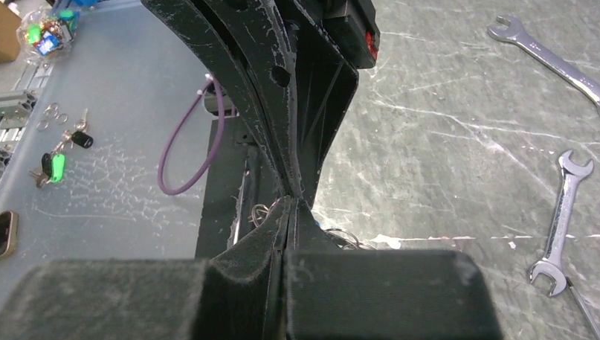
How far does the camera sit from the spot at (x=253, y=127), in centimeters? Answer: 15.1 cm
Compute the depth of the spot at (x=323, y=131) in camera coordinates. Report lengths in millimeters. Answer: 177 mm
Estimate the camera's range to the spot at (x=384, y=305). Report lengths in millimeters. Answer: 31 mm
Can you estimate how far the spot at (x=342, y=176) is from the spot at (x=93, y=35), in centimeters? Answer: 61.4 cm
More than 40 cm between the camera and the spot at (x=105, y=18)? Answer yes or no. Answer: yes
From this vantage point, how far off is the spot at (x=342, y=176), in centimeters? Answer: 42.4 cm
